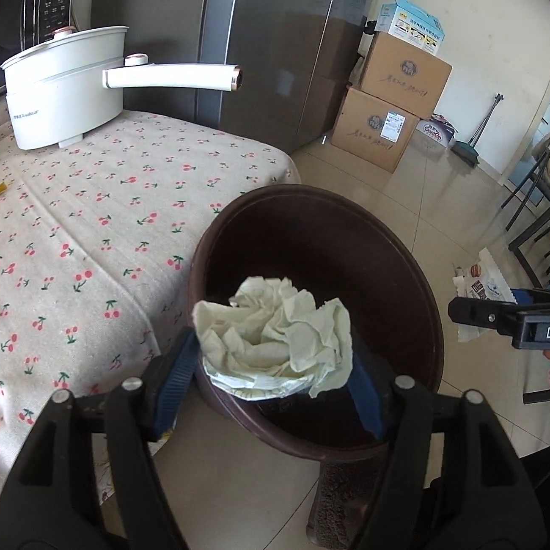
(1) Does the crumpled tissue @ (x=276, y=334) stretch wider than 82 millimetres?
Options: Yes | No
Solution: No
(2) At what distance from the camera does the crumpled tissue @ (x=276, y=334) appear?
Options: 31 millimetres | 100 millimetres | 18 millimetres | 56 millimetres
Solution: 100 millimetres
